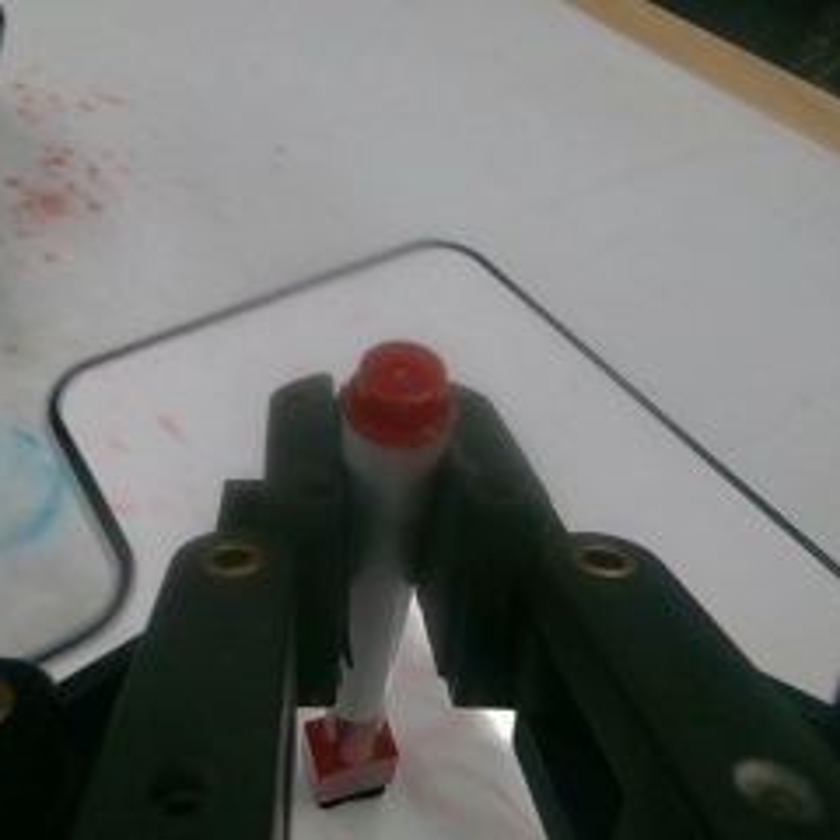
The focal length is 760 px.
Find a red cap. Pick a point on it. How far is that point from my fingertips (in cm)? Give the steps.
Where the fingertips would meet: at (370, 463), depth ≈ 11.2 cm
Red cap: at (397, 397), depth ≈ 8.3 cm
Forward = object depth - fingertip depth = 8.3 - 11.2 = -2.9 cm
Right of the fingertips ≈ 0.1 cm
Down from the fingertips ≈ -0.9 cm
Straight-line distance = sqrt(forward^2 + right^2 + down^2) = sqrt((-2.9)^2 + 0.1^2 + (-0.9)^2) = 3.0 cm
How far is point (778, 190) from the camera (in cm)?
32.6
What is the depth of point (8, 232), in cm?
27.5
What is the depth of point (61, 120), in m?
0.325
